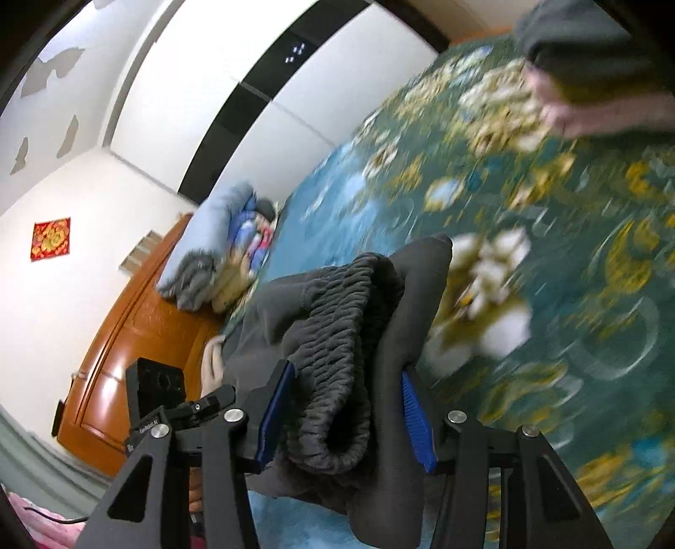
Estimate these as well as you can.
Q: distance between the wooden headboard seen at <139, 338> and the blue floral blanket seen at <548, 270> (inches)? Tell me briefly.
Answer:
Straight line: 55.3 inches.
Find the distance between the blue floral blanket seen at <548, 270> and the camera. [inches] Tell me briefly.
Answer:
The camera is 6.6 inches from the blue floral blanket seen at <548, 270>.
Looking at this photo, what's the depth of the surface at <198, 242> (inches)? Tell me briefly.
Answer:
Approximately 38.5 inches.
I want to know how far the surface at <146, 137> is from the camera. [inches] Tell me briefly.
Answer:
Around 53.9 inches.
